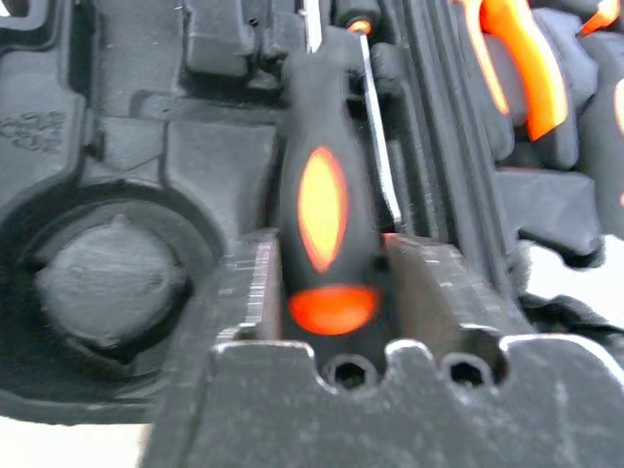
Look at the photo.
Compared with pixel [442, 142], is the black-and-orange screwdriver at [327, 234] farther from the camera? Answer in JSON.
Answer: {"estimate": false}
